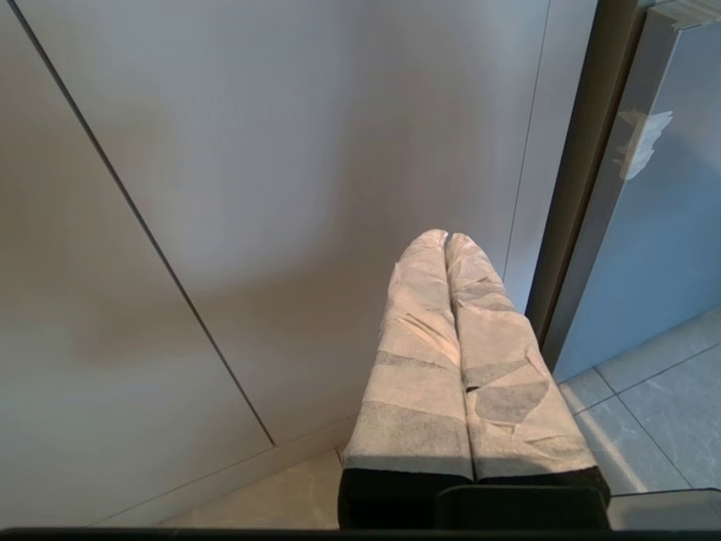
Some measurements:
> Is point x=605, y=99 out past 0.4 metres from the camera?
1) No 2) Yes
2
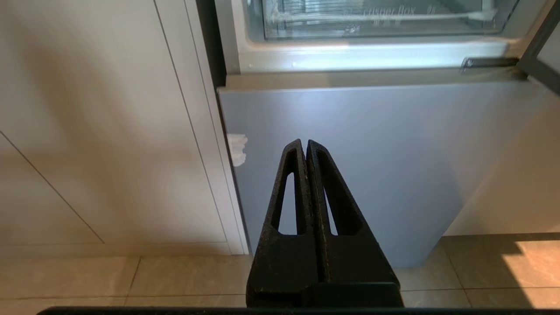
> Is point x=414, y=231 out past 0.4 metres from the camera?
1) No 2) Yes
2
